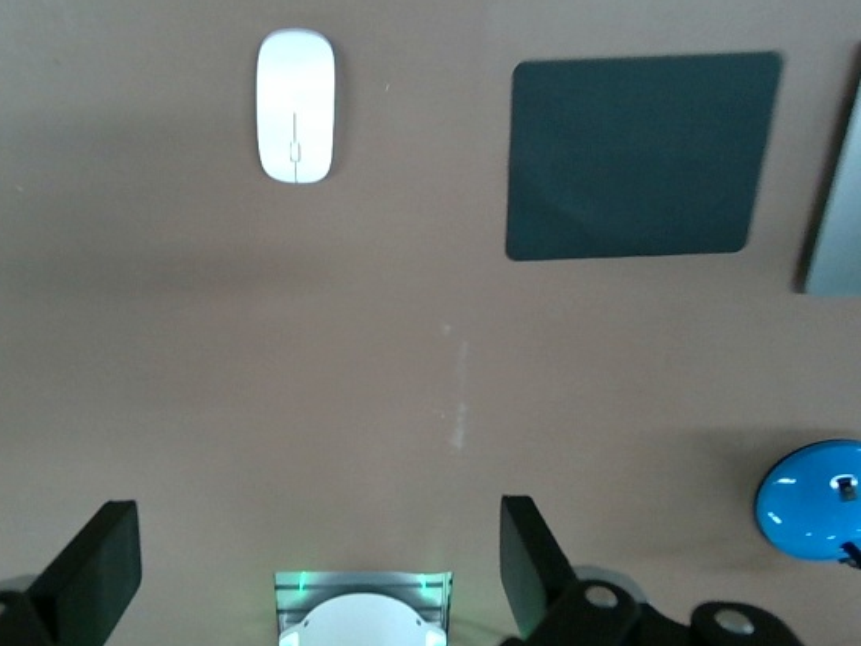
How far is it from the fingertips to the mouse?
Roughly 351 millimeters

